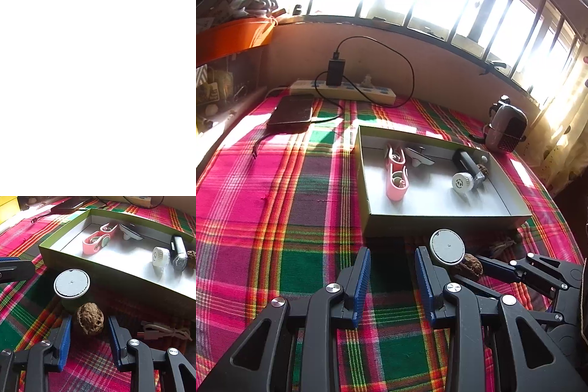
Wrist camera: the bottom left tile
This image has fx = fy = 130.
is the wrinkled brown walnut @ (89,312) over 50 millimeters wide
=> No.
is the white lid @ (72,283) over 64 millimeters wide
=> No.
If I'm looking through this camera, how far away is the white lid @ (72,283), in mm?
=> 119
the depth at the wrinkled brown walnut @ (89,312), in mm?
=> 106
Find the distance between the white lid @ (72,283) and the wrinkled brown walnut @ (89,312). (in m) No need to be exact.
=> 0.03
